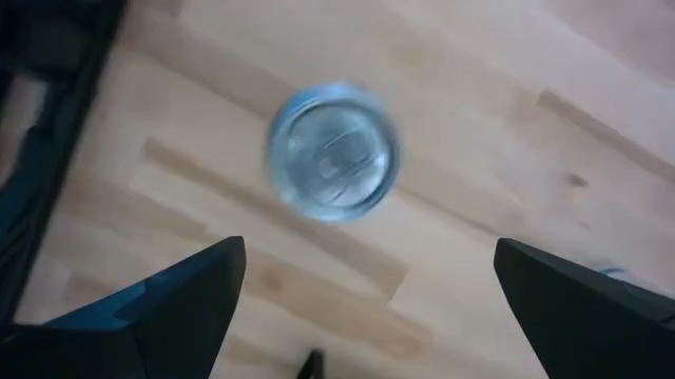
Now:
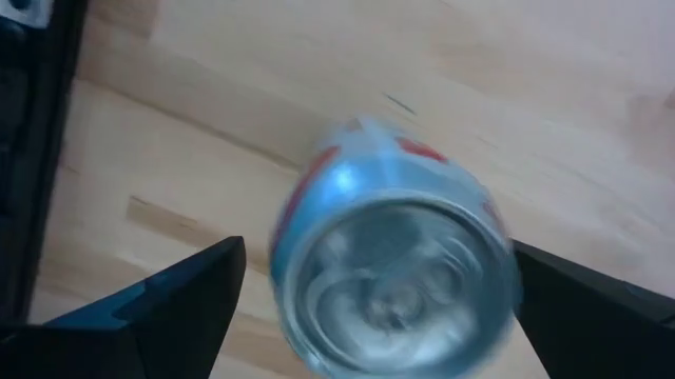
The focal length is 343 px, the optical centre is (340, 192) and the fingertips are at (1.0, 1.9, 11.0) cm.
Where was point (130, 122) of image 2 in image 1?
[154, 80]
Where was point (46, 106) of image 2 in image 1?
[93, 62]
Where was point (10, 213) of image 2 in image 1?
[53, 139]
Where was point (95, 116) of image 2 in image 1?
[128, 74]
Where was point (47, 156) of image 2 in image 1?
[86, 101]
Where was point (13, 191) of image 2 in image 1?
[56, 125]
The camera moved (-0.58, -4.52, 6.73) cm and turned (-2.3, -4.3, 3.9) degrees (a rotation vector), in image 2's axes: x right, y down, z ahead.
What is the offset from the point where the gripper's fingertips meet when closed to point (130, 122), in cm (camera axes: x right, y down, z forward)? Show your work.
Same point in image 1: (154, 80)
Lens distortion: small
Without the rotation = (154, 80) rotated by (2.3, 4.3, -3.9) degrees = (177, 81)
Disparity in x = 177 - 130 = 47 px
Pixels from centre = 177 - 340 = -163 px
Depth = (focal length * move right - pixels from centre * move ahead) / disparity = (343 * (-0.58) - (-163) * 6.73) / 47 = (-198.94 - (-1096.99)) / 47 = 898.05 / 47 = 19.1 cm
Right of the camera: about -11.8 cm
Down from the camera: about -4.0 cm
Offset = (right, down, depth) - fingertips = (-11.8, -4.0, 19.1) - (1.0, 1.9, 11.0) = (-12.8, -5.9, 8.1) cm
Is that point where the fingertips would close? no
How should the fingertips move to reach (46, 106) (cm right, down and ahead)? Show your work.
Same point in image 1: (93, 62)
Lens distortion: small
Without the rotation = (93, 62) rotated by (2.3, 4.3, -3.9) degrees = (119, 69)
Disparity in x = 119 - 46 = 73 px
Pixels from centre = 119 - 340 = -221 px
Depth = (focal length * move right - pixels from centre * move ahead) / disparity = (343 * (-0.58) - (-221) * 6.73) / 73 = (-198.94 - (-1487.33)) / 73 = 1288.39 / 73 = 17.6 cm
Right of the camera: about -15.3 cm
Down from the camera: about -4.5 cm
Offset = (right, down, depth) - fingertips = (-15.3, -4.5, 17.6) - (1.0, 1.9, 11.0) = (-16.3, -6.4, 6.6) cm
Is that point where the fingertips would close? no
